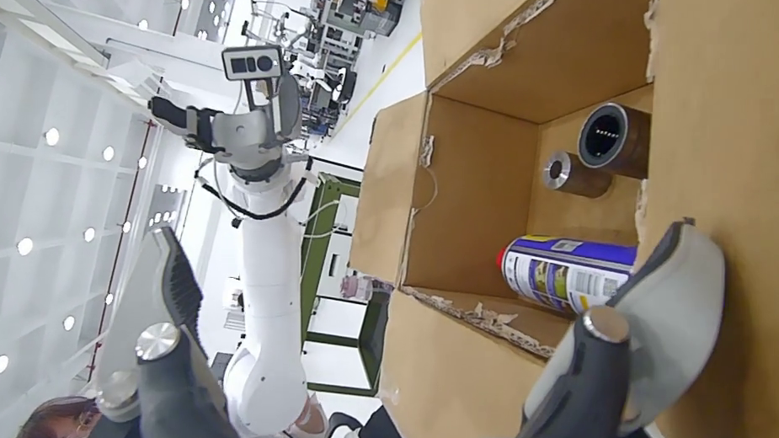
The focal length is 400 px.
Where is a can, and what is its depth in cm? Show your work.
Position in the image: (557, 274)
Opposite edges: (559, 310), (569, 238)
Span in the image = √((569 - 559)² + (310 - 238)²) = 73 px
True span ≈ 6.2 cm
Distance = focal length × true span / span in the image = 400 × 6.2 / 73 = 34.0 cm
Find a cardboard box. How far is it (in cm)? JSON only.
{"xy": [621, 8], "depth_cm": 24.5}
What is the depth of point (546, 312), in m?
0.376
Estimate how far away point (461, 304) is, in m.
0.353
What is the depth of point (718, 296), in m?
0.076
